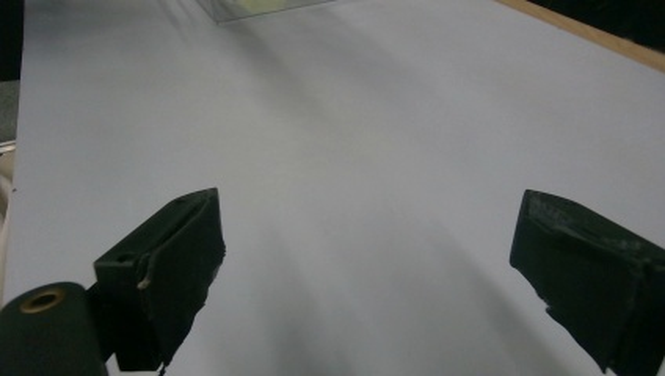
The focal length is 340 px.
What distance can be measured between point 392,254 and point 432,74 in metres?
0.191

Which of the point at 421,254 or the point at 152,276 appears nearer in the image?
the point at 152,276

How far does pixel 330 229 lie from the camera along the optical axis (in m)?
0.186

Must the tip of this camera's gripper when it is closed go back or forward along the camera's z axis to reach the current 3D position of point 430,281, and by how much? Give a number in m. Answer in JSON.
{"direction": "forward", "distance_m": 0.054}

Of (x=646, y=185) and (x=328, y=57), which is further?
(x=328, y=57)

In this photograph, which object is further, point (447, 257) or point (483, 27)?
point (483, 27)

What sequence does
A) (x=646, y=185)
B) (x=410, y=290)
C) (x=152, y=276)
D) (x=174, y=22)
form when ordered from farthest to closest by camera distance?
(x=174, y=22)
(x=646, y=185)
(x=410, y=290)
(x=152, y=276)

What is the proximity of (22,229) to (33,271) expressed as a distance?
0.033 meters

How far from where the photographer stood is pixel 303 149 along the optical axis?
0.228m

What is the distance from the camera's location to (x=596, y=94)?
0.934ft

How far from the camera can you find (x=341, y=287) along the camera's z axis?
0.164 metres

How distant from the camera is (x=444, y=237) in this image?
0.184 m

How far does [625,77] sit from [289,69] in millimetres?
302

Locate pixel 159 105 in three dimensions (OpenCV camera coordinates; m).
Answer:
(-0.133, -0.063, 0.261)

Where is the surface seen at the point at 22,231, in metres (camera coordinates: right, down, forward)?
(-0.169, 0.024, 0.185)

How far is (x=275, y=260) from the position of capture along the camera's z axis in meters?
0.173

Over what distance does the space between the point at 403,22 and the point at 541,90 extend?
0.528 ft

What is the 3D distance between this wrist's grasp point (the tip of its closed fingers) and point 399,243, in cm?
7.7

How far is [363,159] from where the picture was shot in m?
0.223

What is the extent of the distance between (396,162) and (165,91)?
0.632 ft

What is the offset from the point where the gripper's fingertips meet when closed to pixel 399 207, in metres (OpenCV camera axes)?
(0.030, 0.005, 0.085)

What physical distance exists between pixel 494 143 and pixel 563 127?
6.2 centimetres

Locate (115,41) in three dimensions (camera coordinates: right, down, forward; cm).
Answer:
(-21.2, -14.4, 33.2)

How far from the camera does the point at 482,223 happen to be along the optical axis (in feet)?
0.626

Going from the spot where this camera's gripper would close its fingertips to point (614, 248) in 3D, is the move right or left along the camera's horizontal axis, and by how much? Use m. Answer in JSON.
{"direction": "right", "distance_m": 0.044}

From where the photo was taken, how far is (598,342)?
67mm

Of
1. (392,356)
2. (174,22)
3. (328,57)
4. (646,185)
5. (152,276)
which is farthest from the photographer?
(174,22)
